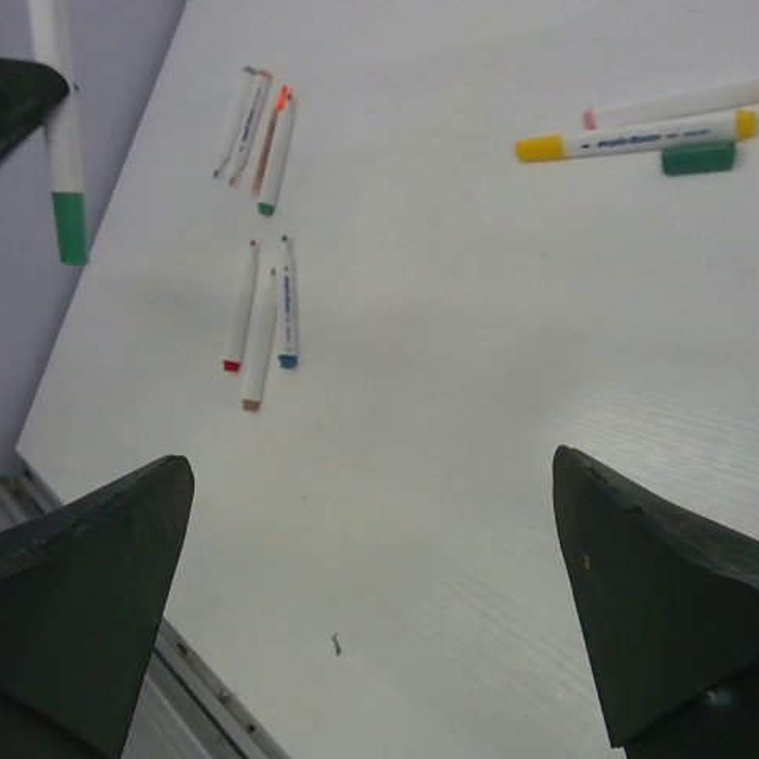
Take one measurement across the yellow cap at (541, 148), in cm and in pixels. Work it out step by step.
True span: about 2.7 cm
Edge pixels: (516, 152), (563, 146)
Apparent span = sqrt((563 - 516)^2 + (152 - 146)^2) = 47 px
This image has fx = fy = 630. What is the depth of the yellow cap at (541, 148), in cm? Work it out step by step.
Depth = focal length * true span / apparent span = 630 * 2.7 / 47 = 36.2 cm
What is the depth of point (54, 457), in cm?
65.7
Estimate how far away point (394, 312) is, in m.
0.388
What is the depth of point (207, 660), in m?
0.414
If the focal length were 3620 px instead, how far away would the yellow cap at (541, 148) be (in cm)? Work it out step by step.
Depth = focal length * true span / apparent span = 3620 * 2.7 / 47 = 208.0 cm
